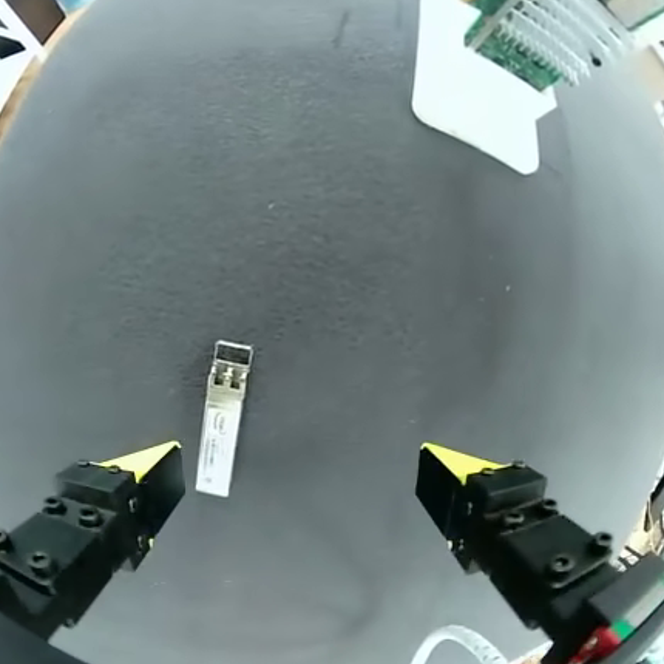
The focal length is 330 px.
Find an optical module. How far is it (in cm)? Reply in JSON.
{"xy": [220, 437], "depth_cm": 12.1}
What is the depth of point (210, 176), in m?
0.122
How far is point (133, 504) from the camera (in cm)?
7.2
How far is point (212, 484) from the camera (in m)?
0.122
